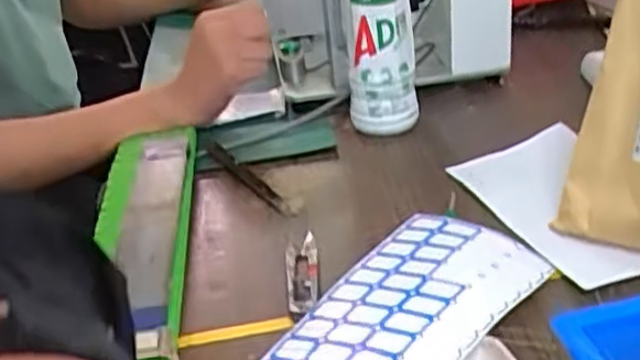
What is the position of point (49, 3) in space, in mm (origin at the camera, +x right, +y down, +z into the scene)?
(-394, -258, 1113)

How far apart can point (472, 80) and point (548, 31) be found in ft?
0.725

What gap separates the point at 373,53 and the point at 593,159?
0.259m

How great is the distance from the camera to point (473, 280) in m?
0.473

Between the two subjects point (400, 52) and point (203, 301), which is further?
point (400, 52)

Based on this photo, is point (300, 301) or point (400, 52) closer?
point (300, 301)

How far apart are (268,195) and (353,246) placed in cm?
9.0

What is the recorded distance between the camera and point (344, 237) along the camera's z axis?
2.009ft

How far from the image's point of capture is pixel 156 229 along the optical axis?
1.844 feet

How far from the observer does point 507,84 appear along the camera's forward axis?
80.2 centimetres

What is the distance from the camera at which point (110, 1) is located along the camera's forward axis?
50.35 inches

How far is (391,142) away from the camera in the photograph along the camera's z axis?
2.391 feet

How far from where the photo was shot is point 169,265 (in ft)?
1.769

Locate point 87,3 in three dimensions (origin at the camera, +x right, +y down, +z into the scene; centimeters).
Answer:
(-39.8, -30.3, 130.6)

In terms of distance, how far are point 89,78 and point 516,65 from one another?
30.04 inches

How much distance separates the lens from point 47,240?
0.868 feet

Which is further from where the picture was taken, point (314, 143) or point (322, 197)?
point (314, 143)

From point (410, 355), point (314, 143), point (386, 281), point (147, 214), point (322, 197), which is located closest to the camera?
point (410, 355)

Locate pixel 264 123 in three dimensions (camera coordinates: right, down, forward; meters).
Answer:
(-0.058, -0.059, 0.791)

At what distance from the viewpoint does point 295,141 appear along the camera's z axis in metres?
0.740

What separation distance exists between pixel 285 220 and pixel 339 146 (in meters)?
0.130

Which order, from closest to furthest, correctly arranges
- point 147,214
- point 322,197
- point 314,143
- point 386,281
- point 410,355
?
point 410,355 → point 386,281 → point 147,214 → point 322,197 → point 314,143

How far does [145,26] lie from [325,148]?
29.54 inches
